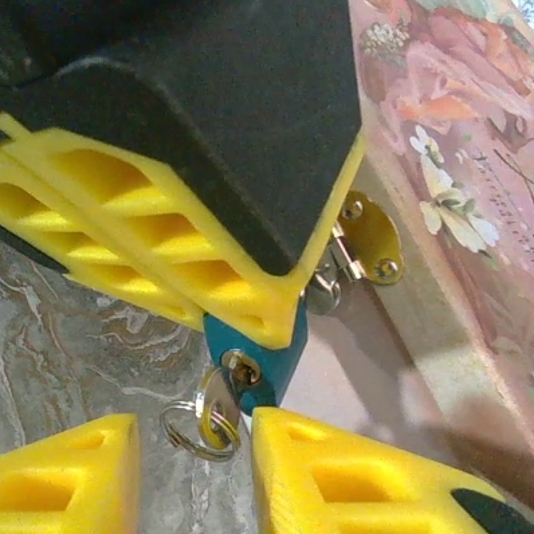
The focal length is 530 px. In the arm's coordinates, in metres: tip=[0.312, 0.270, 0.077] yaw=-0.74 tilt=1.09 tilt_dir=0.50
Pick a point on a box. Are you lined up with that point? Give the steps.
Box: pixel (485, 184)
Spot straight below the gripper: (196, 436)
Error right in the image ≈ 0.078 m
Error up in the image ≈ 0.067 m
Image right, in the arm's axes = (cos(yaw), sin(yaw)) = (cos(-0.74), sin(-0.74)) = (0.738, -0.674)
Image up, in the arm's axes = (-sin(yaw), cos(yaw)) = (0.674, 0.738)
Move = error right · image right + error up · image up = 0.078 · (0.738, -0.674) + 0.067 · (0.674, 0.738) = (0.103, -0.003) m
New position = tip + move = (0.312, 0.270) + (0.103, -0.003) = (0.415, 0.267) m
Length of the move = √(0.103² + (-0.003)²) = 0.103 m
Lined up (within 0.02 m)? 0.103 ≥ 0.02, so no
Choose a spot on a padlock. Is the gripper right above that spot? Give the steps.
Padlock: pixel (264, 352)
Spot straight below the gripper: (196, 436)
Error right in the image ≈ 0.009 m
Error up in the image ≈ 0.014 m
Image right, in the arm's axes = (cos(yaw), sin(yaw)) = (cos(-0.74), sin(-0.74)) = (0.738, -0.674)
Image up, in the arm's axes = (-sin(yaw), cos(yaw)) = (0.674, 0.738)
Move = error right · image right + error up · image up = 0.009 · (0.738, -0.674) + 0.014 · (0.674, 0.738) = (0.016, 0.004) m
New position = tip + move = (0.312, 0.270) + (0.016, 0.004) = (0.328, 0.274) m
Length of the move = √(0.016² + 0.004²) = 0.016 m
Lined up (within 0.02 m)? 0.016 < 0.02, so yes
